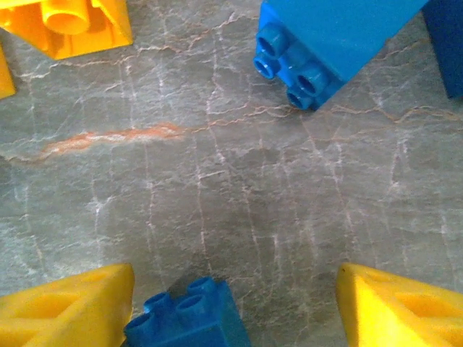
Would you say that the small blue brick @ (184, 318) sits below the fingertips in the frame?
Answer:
yes
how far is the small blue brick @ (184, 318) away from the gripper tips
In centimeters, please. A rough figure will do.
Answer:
2
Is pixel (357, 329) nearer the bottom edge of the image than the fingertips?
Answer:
yes
